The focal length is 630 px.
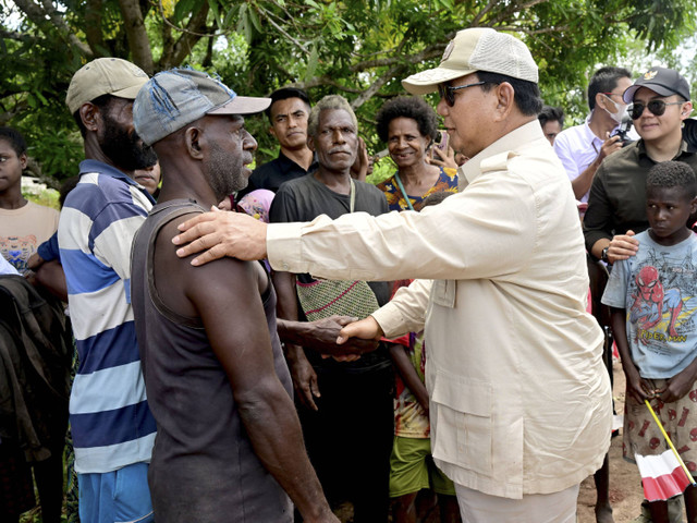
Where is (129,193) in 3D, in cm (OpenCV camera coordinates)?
(-83, -26, 238)

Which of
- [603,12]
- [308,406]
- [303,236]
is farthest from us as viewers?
[603,12]

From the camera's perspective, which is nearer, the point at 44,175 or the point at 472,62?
the point at 472,62

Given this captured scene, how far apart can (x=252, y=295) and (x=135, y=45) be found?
3869 millimetres

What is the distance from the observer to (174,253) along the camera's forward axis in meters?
1.71

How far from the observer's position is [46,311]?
10.7 feet

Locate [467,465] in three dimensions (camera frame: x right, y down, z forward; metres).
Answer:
(0.41, 0.70, 2.17)

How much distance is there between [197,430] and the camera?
176cm

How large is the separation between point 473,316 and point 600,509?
248 cm

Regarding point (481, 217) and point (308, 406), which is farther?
point (308, 406)

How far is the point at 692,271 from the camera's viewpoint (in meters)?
3.40

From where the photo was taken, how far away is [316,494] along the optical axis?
5.91ft

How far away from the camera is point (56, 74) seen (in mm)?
4820

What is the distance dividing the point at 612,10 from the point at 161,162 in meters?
6.13

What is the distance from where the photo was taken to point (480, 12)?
20.8ft

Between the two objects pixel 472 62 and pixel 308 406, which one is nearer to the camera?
pixel 472 62

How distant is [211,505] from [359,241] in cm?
88

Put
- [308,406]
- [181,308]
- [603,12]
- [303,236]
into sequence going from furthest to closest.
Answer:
[603,12]
[308,406]
[303,236]
[181,308]

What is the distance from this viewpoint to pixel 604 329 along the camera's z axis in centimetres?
425

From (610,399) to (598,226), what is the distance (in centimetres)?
188

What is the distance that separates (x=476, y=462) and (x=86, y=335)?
144 centimetres

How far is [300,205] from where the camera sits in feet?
11.3

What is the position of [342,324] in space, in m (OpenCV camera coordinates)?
(-0.03, 0.29, 2.88)
